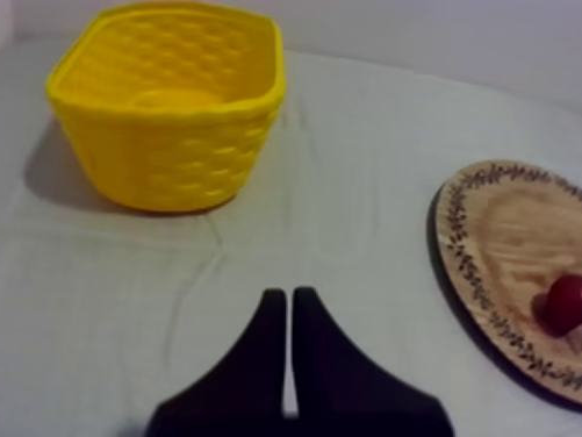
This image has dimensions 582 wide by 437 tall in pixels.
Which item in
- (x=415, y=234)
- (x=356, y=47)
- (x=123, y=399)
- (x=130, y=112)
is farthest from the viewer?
(x=356, y=47)

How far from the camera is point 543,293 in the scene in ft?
1.247

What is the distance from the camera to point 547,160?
0.562 metres

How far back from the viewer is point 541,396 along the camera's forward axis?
29.8 centimetres

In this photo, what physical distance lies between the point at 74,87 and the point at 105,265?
0.523 feet

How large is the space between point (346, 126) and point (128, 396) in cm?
38.9

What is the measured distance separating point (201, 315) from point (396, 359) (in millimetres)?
145

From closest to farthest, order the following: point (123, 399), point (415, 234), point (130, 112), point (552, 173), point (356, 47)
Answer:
point (123, 399)
point (130, 112)
point (415, 234)
point (552, 173)
point (356, 47)

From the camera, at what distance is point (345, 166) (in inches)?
18.41

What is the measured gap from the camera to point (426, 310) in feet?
1.147

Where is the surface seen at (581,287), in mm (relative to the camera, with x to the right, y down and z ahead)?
(256, 60, 332)

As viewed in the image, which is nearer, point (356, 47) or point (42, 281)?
point (42, 281)

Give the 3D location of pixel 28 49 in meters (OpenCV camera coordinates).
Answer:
(-0.396, -0.257, 0.560)

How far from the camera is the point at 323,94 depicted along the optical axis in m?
0.570

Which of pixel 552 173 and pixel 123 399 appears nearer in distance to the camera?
pixel 123 399

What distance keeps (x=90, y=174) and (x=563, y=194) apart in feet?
1.755

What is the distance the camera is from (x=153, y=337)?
0.961 ft

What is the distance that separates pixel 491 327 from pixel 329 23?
0.487 meters

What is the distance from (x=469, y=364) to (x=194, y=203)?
257 mm

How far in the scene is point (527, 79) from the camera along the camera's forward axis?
68.0cm

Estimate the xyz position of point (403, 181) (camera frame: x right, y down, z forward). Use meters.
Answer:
(0.119, -0.039, 0.465)

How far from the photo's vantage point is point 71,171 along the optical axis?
0.392 meters

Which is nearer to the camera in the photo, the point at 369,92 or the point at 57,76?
the point at 57,76
